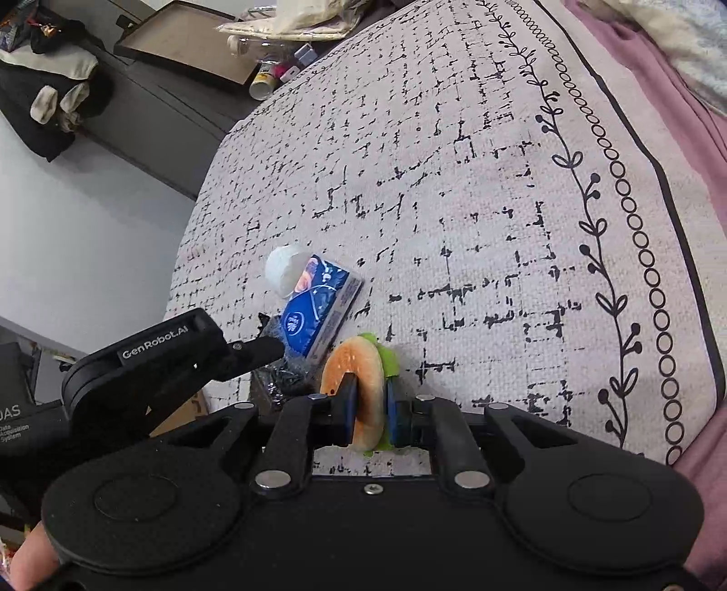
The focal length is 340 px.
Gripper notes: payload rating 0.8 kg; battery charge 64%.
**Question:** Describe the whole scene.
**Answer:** A black gripper labelled GenRobot.AI holds a toy-like bun with a green edge over a pale cloth printed with black broken lines. A blue and white packet and a round white object lie near the bun, and a border of leafy vines and circles runs along the cloth. Pink fabric is on the right, and assorted items sit beside a grey surface at the top left.

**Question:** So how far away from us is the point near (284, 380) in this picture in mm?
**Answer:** approximately 216 millimeters

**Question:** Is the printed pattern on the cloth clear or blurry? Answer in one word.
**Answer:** Clear

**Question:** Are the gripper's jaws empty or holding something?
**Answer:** Holding something

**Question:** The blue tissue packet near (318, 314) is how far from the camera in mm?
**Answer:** approximately 226 millimeters

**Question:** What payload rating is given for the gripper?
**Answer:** 0.8 kg

